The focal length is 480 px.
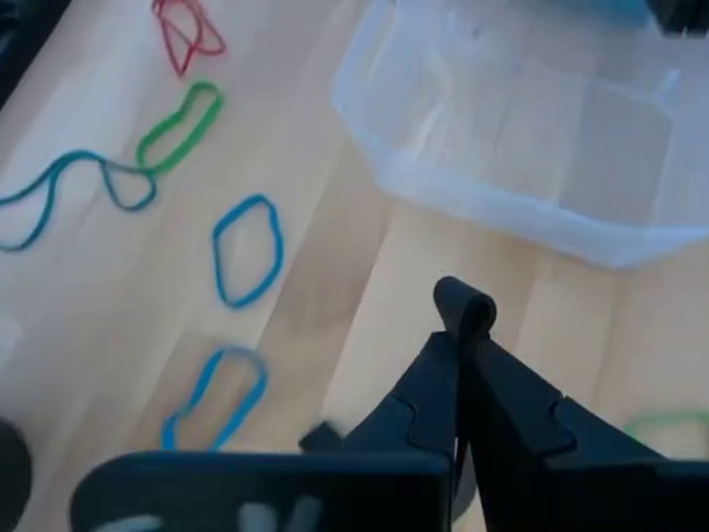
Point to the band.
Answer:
(273,237)

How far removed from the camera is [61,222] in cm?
32.4

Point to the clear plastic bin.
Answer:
(516,222)

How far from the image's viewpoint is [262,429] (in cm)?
26.8

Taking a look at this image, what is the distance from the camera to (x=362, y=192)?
302 mm

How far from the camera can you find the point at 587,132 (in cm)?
29.1

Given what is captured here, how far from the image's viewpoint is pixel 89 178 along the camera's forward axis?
1.087 feet

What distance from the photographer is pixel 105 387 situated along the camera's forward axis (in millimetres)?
288

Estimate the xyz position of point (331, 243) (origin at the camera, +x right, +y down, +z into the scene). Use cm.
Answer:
(-1.3, -1.4, 29.5)

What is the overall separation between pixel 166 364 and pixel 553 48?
31.9cm

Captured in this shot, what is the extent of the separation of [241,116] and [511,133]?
17.9 cm

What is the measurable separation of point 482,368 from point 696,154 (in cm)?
28.5

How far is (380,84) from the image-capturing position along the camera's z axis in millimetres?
322

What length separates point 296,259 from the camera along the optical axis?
29.5 cm

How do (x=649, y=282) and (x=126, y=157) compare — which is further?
(x=126, y=157)

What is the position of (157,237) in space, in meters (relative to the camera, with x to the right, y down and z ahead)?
(-0.123, -0.018, 0.312)

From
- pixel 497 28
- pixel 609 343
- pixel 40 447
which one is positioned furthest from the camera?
pixel 497 28

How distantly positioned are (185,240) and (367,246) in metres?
0.11

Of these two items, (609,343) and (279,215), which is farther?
(279,215)
